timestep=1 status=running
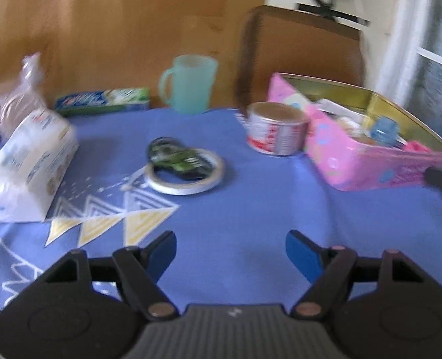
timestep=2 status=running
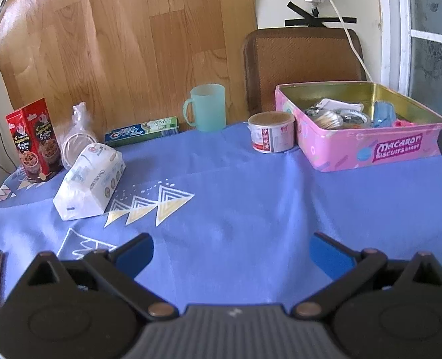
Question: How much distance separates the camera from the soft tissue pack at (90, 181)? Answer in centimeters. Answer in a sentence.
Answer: The soft tissue pack at (90, 181) lies at roughly 35.5 cm from the camera.

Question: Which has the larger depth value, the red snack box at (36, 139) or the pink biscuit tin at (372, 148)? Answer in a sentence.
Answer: Between the pink biscuit tin at (372, 148) and the red snack box at (36, 139), the one that lies farther from the camera is the red snack box.

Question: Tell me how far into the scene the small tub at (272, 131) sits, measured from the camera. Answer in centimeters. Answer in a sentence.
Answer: The camera is separated from the small tub at (272, 131) by 42.1 cm.

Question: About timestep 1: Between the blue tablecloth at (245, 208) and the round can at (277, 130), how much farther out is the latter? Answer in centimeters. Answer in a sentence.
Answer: The front-to-back separation from the blue tablecloth at (245, 208) back to the round can at (277, 130) is 6.6 cm.

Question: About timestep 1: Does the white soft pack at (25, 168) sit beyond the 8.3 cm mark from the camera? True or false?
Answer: true

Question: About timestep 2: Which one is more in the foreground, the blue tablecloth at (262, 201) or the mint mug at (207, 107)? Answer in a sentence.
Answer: For the blue tablecloth at (262, 201) versus the mint mug at (207, 107), closer to the camera is the blue tablecloth.

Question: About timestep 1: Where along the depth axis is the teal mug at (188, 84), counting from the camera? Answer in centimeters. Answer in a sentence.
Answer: The camera sees the teal mug at (188, 84) at a depth of 42.8 cm.

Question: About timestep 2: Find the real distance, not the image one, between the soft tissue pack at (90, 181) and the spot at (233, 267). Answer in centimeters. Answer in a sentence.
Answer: The soft tissue pack at (90, 181) and the spot at (233, 267) are 25.7 cm apart.

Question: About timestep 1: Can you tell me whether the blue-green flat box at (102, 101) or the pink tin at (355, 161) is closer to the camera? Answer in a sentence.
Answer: Weighing the blue-green flat box at (102, 101) against the pink tin at (355, 161) for camera distance, the nearer is the pink tin.

